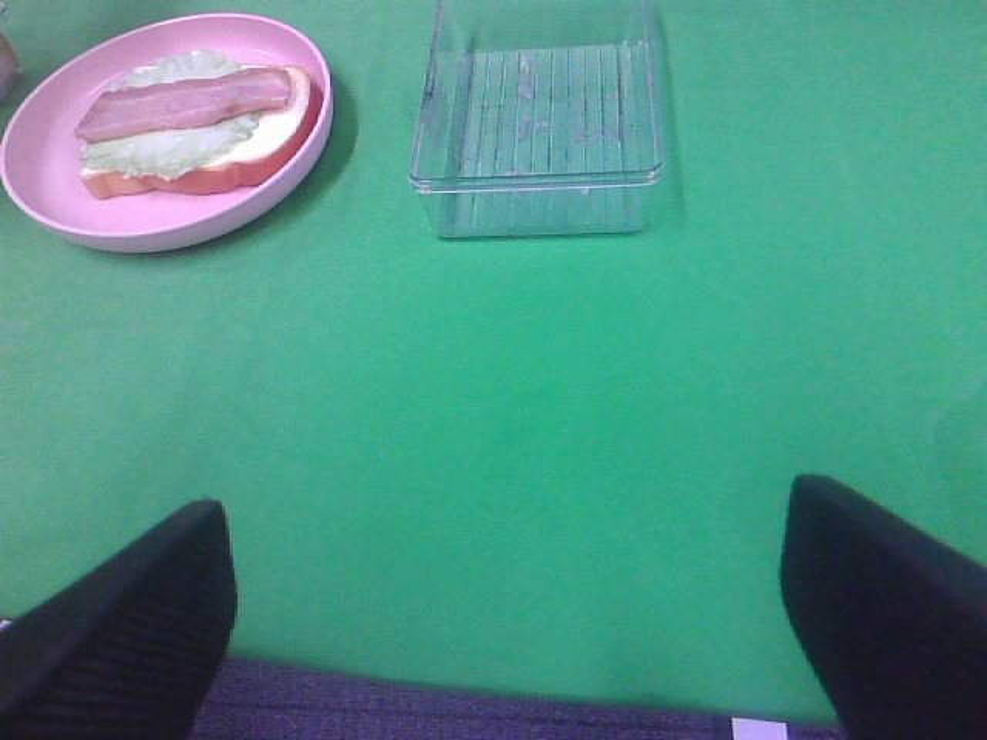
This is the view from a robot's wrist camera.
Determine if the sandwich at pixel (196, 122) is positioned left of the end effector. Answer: yes
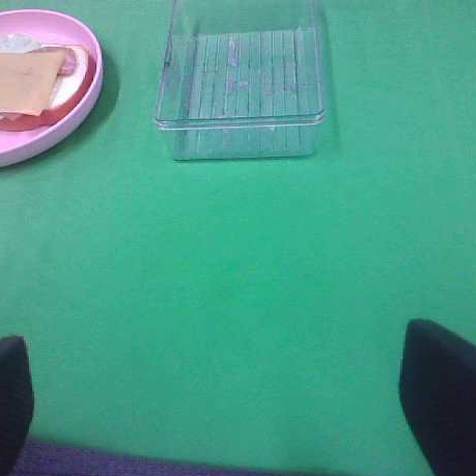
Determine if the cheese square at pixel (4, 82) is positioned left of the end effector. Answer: yes
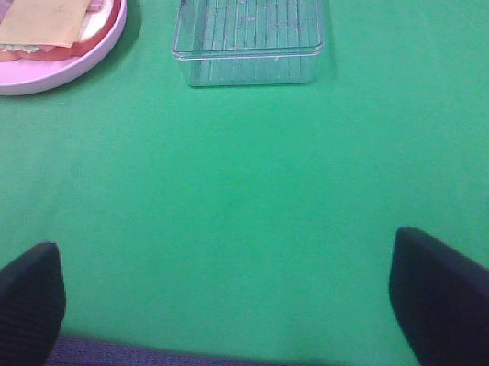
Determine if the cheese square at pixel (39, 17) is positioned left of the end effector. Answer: yes
